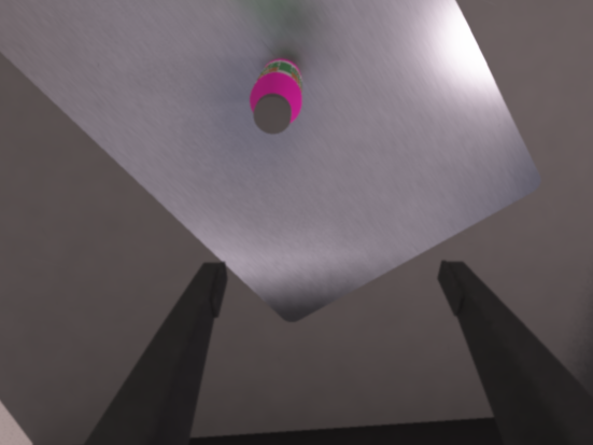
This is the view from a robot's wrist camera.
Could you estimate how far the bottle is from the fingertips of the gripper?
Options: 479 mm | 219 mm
219 mm
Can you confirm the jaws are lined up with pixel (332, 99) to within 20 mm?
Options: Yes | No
No
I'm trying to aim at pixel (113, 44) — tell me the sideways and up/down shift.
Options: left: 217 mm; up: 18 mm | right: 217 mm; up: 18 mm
left: 217 mm; up: 18 mm
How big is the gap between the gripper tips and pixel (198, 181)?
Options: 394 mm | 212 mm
394 mm
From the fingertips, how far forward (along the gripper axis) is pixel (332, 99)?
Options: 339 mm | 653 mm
339 mm
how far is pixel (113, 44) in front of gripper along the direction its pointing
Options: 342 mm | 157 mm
342 mm
